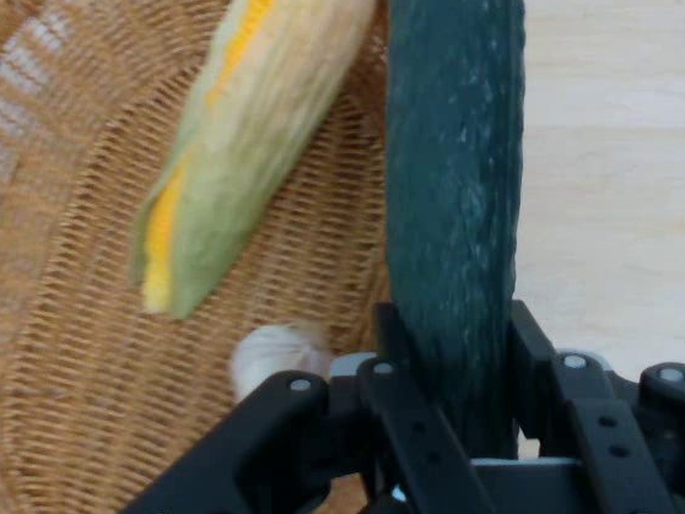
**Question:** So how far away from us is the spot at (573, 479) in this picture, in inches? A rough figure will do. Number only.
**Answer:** 4

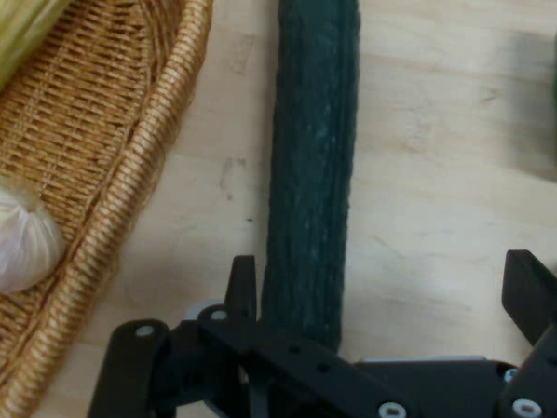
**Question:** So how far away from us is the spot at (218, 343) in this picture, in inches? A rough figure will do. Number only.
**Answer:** 5

